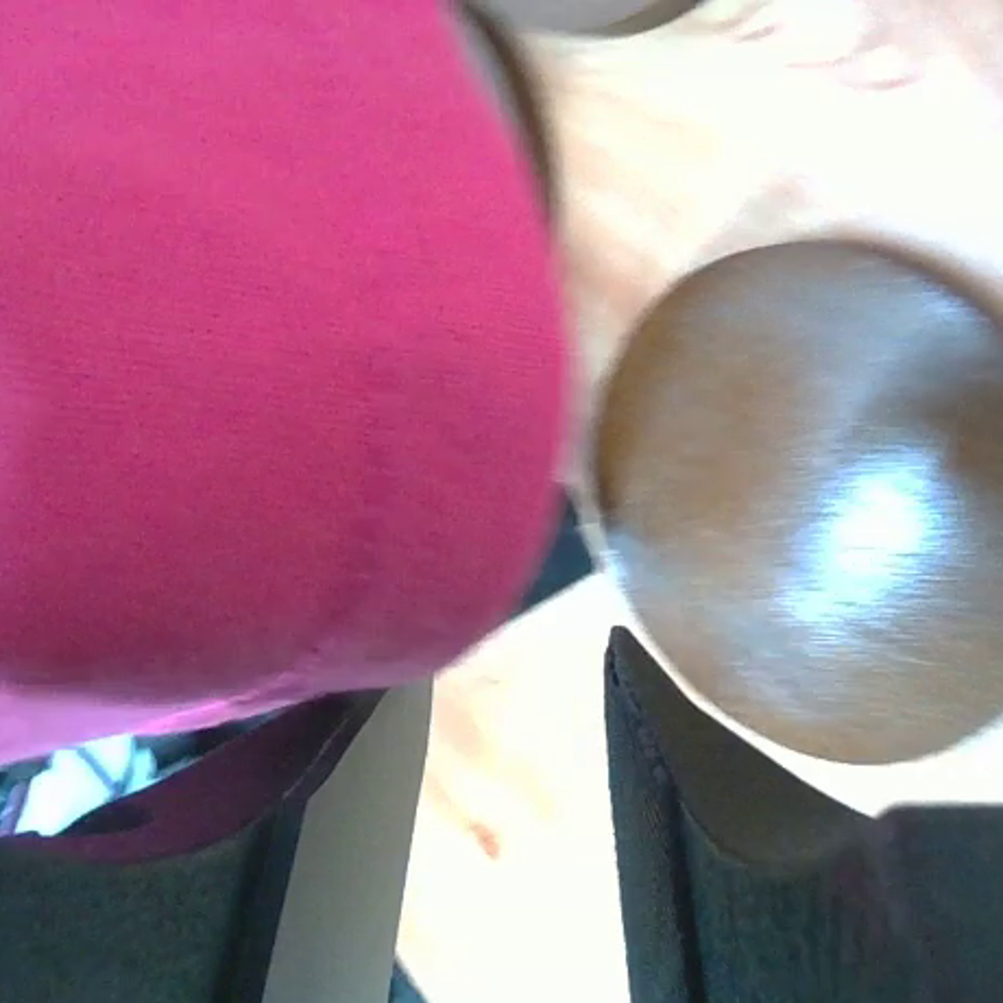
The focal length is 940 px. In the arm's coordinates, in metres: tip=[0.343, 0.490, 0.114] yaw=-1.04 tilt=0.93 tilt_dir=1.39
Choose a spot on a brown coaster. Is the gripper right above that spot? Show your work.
Brown coaster: at (836, 448)
Spot straight below the gripper: (795, 522)
Error right in the picture ~ 0.008 m
Error up in the picture ~ 0.018 m
Picture right, in the arm's axes = (cos(yaw), sin(yaw)) = (cos(-1.04), sin(-1.04)) = (0.506, -0.862)
Picture up, in the arm's axes = (-sin(yaw), cos(yaw)) = (0.862, 0.506)
Move = error right * picture right + error up * picture up = 0.008 * (0.506, -0.862) + 0.018 * (0.862, 0.506) = (0.020, 0.002) m
New position = tip + move = (0.343, 0.490) + (0.020, 0.002) = (0.363, 0.492) m
Length of the move = sqrt(0.020**2 + 0.002**2) = 0.02010 m
Lined up (within 0.02 m)? 0.02010 >= 0.02, so no
